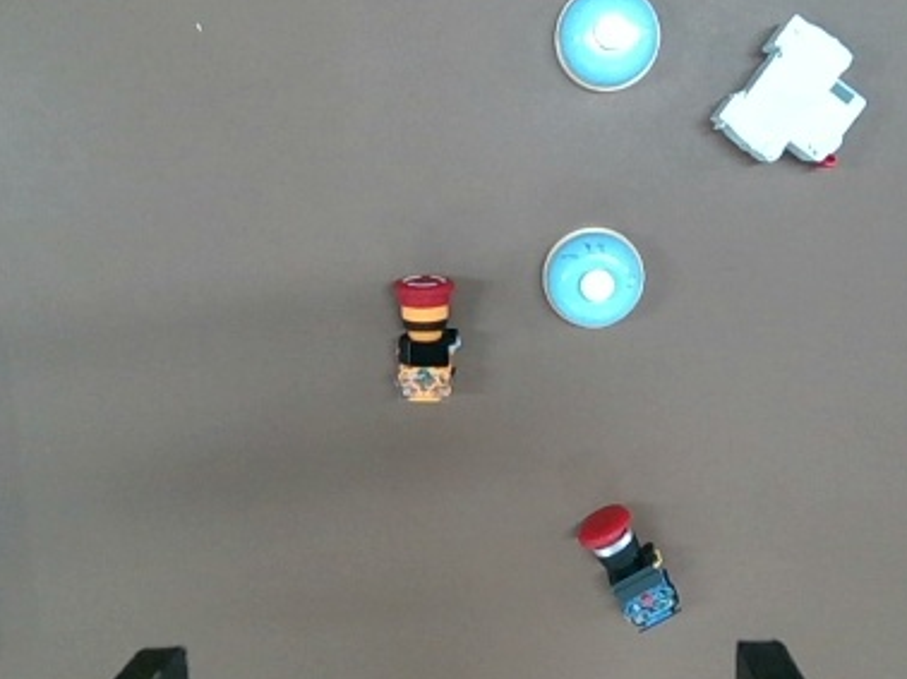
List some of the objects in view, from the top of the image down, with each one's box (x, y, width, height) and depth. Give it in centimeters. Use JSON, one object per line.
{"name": "white toy car", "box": [713, 14, 153, 152], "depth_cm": 54.4}
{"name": "small blue bowl", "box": [542, 228, 103, 101], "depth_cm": 56.5}
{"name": "toy figurine", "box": [396, 276, 65, 127], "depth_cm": 58.6}
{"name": "toy figurine", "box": [578, 504, 101, 127], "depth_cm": 60.5}

